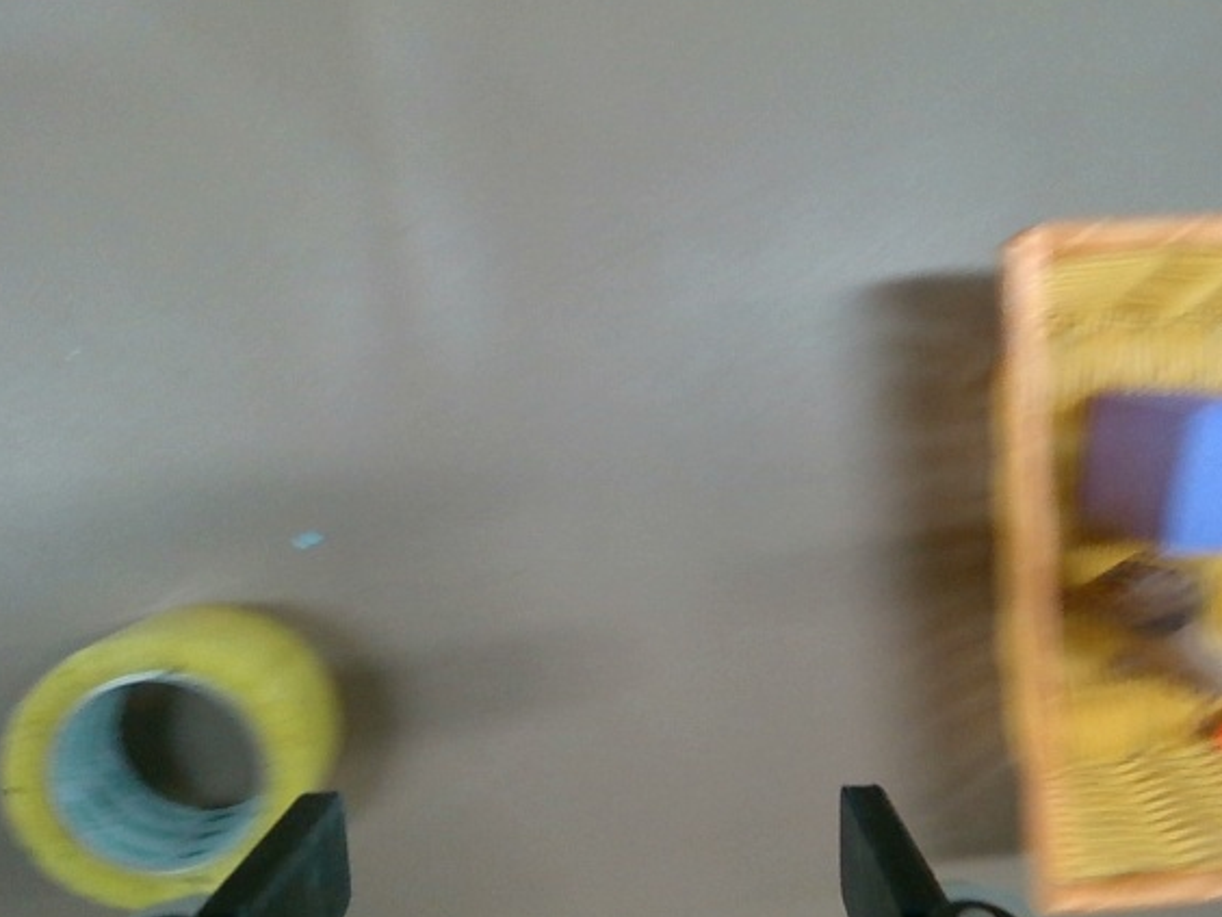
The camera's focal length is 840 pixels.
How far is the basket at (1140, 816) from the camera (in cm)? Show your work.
Actual size: about 28.0 cm
Opposite edges: (1168, 220), (1168, 902)
Size in the image = 902 - 220 = 682 px
Depth = focal length * actual size / size in the image = 840 * 28.0 / 682 = 34.5 cm
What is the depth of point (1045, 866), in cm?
33.7
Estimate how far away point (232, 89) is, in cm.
33.5
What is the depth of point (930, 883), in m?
0.116
